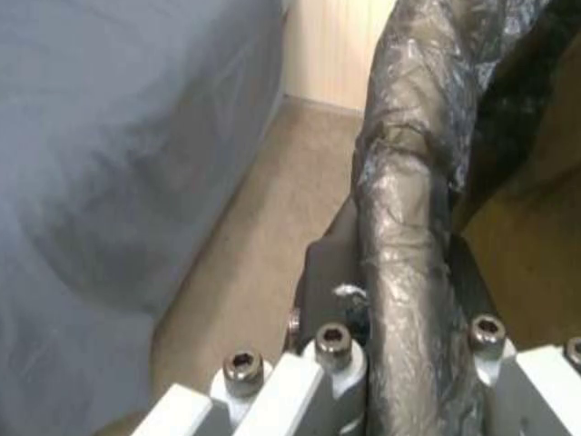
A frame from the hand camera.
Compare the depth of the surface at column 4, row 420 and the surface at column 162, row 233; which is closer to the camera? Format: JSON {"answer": "surface at column 4, row 420"}
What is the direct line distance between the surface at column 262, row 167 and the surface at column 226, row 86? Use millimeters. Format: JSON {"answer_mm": 287}
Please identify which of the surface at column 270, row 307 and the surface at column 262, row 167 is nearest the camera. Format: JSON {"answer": "surface at column 270, row 307"}
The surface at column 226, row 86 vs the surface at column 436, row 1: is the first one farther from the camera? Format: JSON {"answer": true}
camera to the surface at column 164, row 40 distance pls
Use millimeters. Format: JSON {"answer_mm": 563}
